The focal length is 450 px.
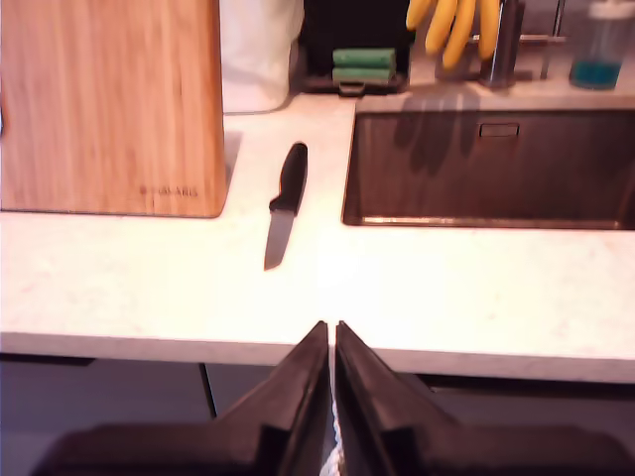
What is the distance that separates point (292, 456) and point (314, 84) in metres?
0.704

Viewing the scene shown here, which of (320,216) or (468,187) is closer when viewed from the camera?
(320,216)

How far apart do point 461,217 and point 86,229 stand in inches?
23.34

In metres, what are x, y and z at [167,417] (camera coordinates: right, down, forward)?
(-0.090, 0.104, 0.261)

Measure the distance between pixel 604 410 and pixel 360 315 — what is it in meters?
0.132

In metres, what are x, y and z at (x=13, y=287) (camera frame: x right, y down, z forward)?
(-0.206, 0.033, 0.301)

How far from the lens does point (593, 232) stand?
1.098ft

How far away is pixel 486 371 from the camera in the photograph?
0.238 m

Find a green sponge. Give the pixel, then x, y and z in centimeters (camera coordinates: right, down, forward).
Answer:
(363, 63), at (6.0, -26.2, 68.0)

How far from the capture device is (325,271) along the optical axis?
30.4 cm

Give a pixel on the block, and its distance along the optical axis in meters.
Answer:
[108, 98], 0.358 meters

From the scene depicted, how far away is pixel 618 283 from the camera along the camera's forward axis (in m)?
0.283

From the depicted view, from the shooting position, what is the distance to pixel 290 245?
33.3 centimetres

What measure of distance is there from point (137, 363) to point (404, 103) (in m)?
0.559

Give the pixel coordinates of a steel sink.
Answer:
(487, 224)

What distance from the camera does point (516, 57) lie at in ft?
2.419

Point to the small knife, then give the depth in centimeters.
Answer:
[286, 204], 36.9 centimeters

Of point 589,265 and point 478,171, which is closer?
point 589,265

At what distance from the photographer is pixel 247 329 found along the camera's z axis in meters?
0.258

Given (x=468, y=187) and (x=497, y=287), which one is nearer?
(x=497, y=287)

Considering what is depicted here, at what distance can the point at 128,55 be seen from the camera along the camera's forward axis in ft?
1.141
